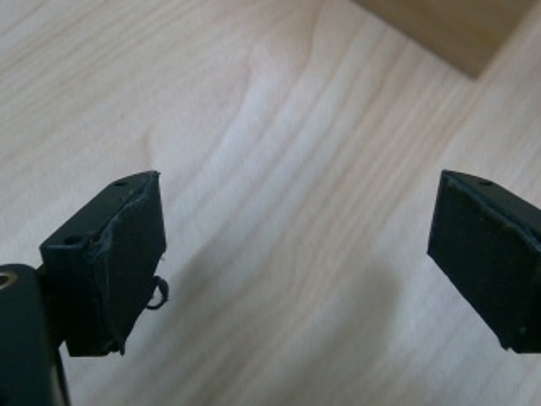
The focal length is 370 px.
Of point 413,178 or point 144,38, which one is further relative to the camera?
point 144,38

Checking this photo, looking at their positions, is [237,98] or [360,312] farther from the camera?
[237,98]

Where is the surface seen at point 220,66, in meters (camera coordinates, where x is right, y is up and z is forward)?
(-0.020, 0.054, 0.147)

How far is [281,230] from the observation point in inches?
4.70

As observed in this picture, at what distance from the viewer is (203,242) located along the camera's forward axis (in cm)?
11.7

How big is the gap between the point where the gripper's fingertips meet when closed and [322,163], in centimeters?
2.6

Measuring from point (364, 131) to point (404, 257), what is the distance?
0.049 metres

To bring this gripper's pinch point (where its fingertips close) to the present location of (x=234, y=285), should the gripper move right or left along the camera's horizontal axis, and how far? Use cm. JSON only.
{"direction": "left", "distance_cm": 2.2}

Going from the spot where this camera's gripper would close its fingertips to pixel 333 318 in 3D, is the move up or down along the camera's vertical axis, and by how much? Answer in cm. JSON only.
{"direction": "down", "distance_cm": 3.2}

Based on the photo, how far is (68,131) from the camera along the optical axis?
13.2cm

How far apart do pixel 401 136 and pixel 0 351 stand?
0.424 ft

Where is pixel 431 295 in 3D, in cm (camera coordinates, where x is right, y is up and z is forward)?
(5.0, -2.8, 11.2)

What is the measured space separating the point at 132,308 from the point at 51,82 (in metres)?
0.109

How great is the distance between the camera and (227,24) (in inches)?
6.15

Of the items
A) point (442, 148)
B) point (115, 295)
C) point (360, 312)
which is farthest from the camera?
point (442, 148)

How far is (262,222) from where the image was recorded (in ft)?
0.395

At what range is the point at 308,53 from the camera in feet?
0.495

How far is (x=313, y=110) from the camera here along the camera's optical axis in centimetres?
13.9

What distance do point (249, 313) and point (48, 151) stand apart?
0.295ft

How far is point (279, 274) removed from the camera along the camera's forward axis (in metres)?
0.113

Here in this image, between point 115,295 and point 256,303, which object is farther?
point 256,303

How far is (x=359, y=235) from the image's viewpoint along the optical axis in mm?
119

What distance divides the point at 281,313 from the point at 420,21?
12.7cm

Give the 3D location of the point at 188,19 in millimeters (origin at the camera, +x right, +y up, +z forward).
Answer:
(-35, 78, 157)

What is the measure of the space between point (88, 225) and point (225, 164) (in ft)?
0.216

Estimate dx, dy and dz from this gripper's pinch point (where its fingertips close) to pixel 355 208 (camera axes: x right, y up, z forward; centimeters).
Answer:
(1.8, 0.0, 1.2)

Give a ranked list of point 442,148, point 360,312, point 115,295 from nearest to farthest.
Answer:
1. point 115,295
2. point 360,312
3. point 442,148
